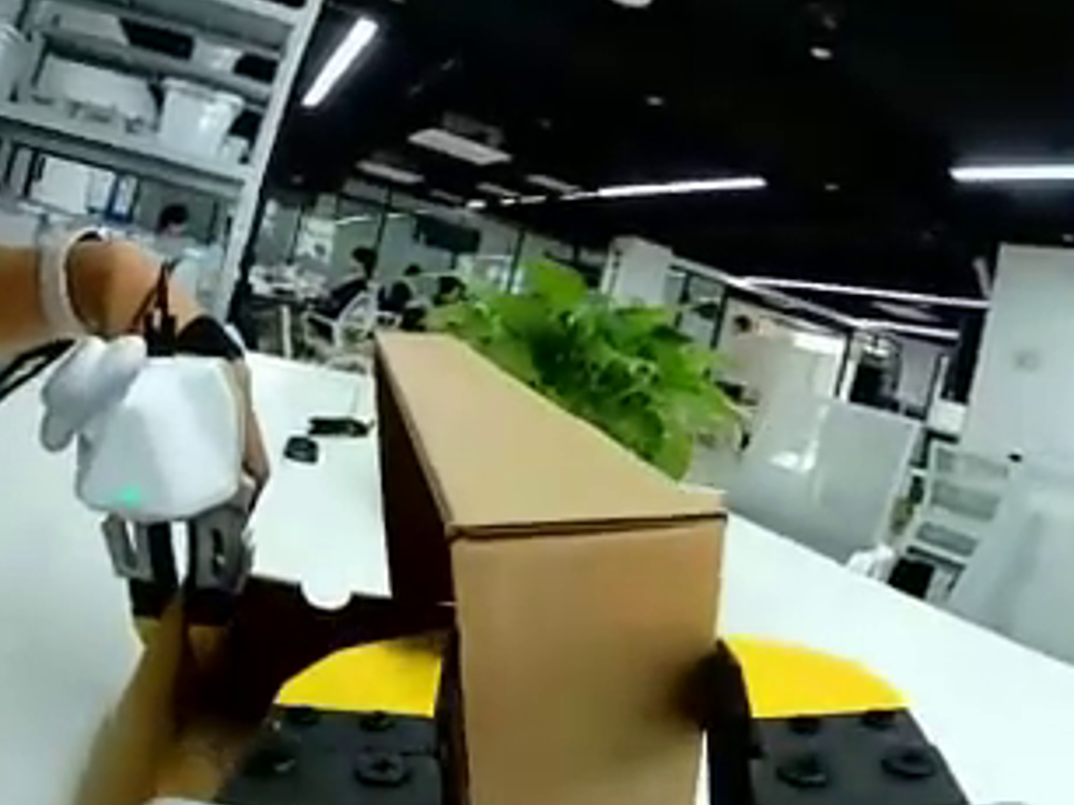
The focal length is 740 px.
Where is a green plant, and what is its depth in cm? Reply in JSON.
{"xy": [617, 365], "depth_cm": 78.3}
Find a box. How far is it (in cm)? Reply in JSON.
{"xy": [547, 558], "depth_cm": 9.8}
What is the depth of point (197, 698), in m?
0.340
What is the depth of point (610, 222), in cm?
538.2
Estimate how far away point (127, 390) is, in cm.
25.5
